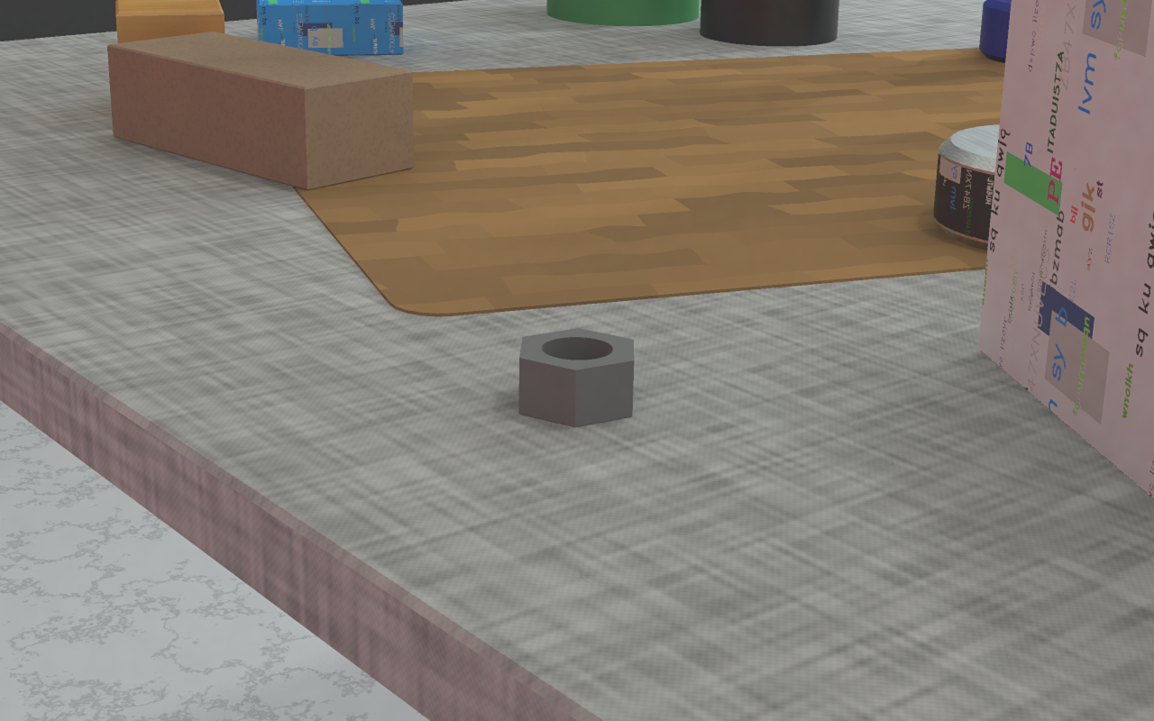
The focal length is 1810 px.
(1) Distance of the box at (x=334, y=25) from the lens?
A: 0.669m B: 1.054m C: 0.270m D: 0.425m
Solution: B
(2) Distance of point (x=557, y=529) from the lens?
A: 0.895m B: 0.214m C: 0.437m D: 0.105m
Solution: C
(3) Distance of point (x=1012, y=84) from the lens?
A: 0.779m B: 0.537m
Solution: B
(4) Distance of the nut at (x=576, y=377) from the lens?
A: 0.911m B: 0.496m C: 0.147m D: 0.270m
Solution: B
(5) Distance of point (x=911, y=643) from the lens?
A: 0.386m B: 0.093m C: 0.190m
Solution: A
(6) Distance of point (x=242, y=80) from the lens?
A: 5.844m B: 0.759m C: 1.499m D: 2.960m
Solution: B
